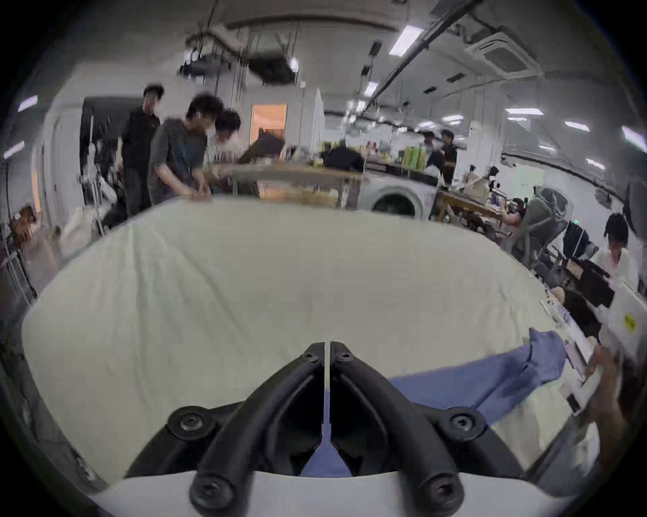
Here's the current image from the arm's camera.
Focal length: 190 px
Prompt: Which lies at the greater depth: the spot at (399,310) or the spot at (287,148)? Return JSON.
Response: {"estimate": "spot at (287,148)"}

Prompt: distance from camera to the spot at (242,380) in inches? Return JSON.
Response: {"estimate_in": 7}

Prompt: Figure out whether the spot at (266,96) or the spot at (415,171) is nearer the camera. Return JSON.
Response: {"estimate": "spot at (415,171)"}

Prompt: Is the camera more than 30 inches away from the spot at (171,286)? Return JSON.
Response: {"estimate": false}

